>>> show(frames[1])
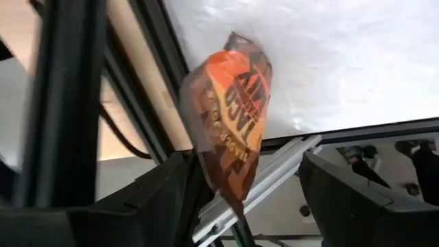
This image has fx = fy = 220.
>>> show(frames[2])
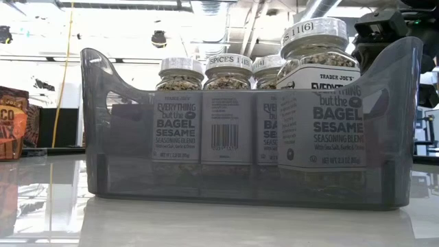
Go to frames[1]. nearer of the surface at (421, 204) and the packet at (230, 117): The surface at (421, 204)
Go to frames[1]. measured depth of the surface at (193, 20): 19.2 centimeters
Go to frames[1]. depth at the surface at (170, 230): 8.2 centimeters
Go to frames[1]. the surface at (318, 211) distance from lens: 8.8 centimeters
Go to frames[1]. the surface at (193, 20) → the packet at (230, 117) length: 11.0 centimeters
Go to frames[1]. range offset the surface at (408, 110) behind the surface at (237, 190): 7.1 centimeters
